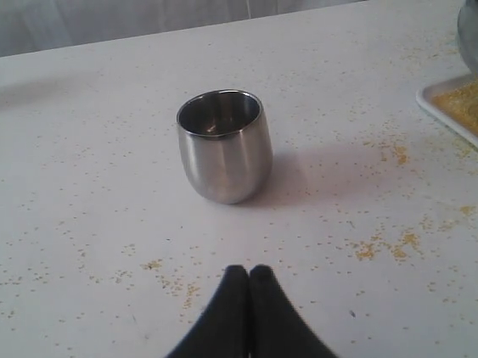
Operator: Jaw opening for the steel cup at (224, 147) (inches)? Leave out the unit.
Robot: 2.8
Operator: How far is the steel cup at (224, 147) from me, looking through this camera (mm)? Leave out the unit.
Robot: 305
